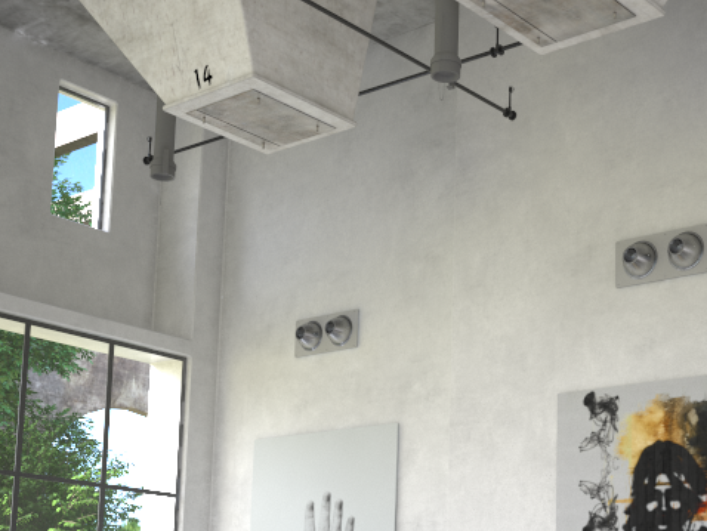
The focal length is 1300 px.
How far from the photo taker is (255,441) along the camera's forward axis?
52.6 ft

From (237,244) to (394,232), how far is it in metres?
2.71

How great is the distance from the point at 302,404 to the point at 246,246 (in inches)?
96.5

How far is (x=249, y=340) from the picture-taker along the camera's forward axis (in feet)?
54.4

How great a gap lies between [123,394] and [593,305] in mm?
33881

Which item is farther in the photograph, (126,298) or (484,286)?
(126,298)

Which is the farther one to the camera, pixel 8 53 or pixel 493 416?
pixel 8 53

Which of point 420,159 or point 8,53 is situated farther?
point 8,53

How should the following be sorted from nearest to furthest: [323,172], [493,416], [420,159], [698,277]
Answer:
[698,277], [493,416], [420,159], [323,172]

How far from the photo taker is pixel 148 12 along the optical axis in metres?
11.5

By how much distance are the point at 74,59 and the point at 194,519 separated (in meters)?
5.94

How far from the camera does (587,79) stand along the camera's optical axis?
13329mm

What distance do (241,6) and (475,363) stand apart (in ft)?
14.8

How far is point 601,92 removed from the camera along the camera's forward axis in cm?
1317

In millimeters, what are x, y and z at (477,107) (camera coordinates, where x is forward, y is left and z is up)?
(14270, -1336, 1674)

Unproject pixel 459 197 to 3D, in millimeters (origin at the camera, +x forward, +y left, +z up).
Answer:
(14131, -1139, 716)

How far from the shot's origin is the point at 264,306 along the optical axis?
16.5 m

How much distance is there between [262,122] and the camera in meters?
11.6

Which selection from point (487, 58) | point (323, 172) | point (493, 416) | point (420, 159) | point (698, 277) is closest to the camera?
point (698, 277)

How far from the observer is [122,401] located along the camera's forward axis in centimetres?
4452

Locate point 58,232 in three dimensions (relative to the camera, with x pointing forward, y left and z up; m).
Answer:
(16.45, 3.58, 0.36)

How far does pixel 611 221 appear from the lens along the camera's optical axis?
12691mm

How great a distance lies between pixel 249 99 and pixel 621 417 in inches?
175
